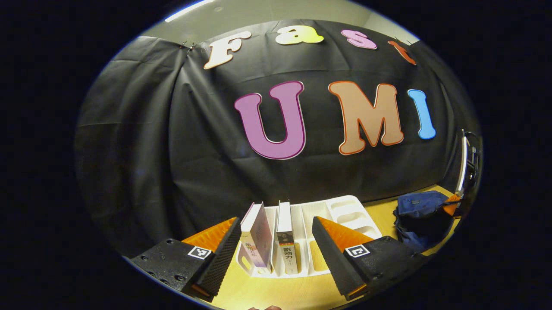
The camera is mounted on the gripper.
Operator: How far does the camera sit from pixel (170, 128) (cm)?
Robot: 47.0cm
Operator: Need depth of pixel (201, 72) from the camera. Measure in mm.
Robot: 512mm
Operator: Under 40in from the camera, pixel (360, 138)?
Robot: Yes
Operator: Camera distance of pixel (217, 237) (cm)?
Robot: 9.1cm
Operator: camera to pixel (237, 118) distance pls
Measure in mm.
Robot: 535mm
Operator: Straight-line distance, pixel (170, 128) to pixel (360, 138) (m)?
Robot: 0.780m
